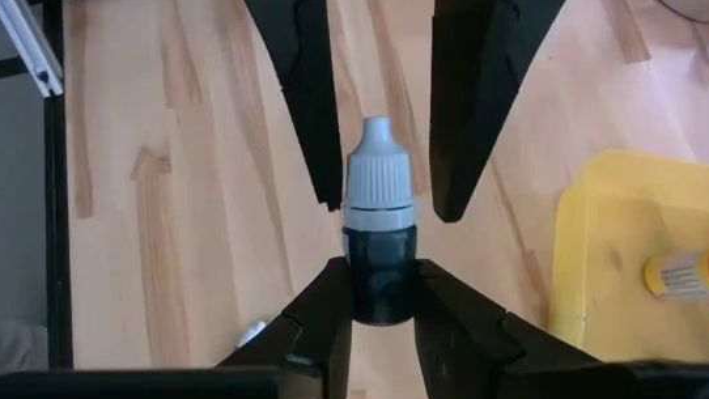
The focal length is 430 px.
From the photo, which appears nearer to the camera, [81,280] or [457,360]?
[457,360]

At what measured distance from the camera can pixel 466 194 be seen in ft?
0.34

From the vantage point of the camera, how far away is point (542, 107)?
1.231ft

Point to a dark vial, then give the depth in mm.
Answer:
(377, 243), 95 mm

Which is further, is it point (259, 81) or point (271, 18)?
point (259, 81)

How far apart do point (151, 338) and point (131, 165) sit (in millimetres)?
153

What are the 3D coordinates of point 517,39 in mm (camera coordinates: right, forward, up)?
(33, 88, 33)

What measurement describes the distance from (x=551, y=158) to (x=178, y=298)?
0.33m

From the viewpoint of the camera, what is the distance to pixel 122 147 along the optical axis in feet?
1.26

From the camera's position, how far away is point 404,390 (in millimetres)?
320

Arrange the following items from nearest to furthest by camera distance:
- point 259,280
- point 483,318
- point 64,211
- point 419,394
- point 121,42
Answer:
1. point 483,318
2. point 419,394
3. point 259,280
4. point 64,211
5. point 121,42

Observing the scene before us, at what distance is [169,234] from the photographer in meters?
0.36

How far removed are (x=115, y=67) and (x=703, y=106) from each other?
53.5cm

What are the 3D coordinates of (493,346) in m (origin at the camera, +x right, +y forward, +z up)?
(0.022, 0.066, -0.023)

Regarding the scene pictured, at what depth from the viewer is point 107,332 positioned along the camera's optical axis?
340 mm

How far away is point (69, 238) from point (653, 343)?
19.04 inches

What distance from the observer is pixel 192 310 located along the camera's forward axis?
341 millimetres

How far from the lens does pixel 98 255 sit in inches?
14.06
